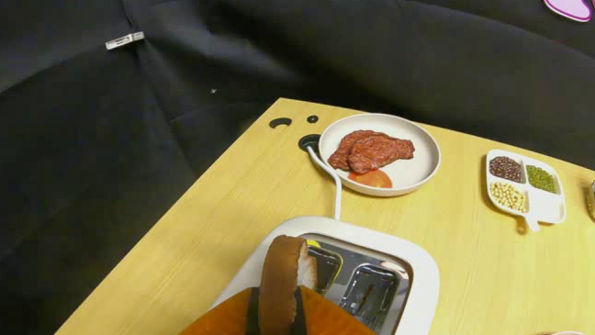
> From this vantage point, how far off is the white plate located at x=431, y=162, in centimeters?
roughly 45.9 centimeters
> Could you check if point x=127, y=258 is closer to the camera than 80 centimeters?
yep
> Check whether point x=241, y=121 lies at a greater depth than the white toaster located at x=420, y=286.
yep
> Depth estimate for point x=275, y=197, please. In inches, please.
roughly 17.4 inches
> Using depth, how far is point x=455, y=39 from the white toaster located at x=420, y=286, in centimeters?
roughly 50.5 centimeters
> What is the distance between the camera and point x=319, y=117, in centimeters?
roughly 61.3 centimeters
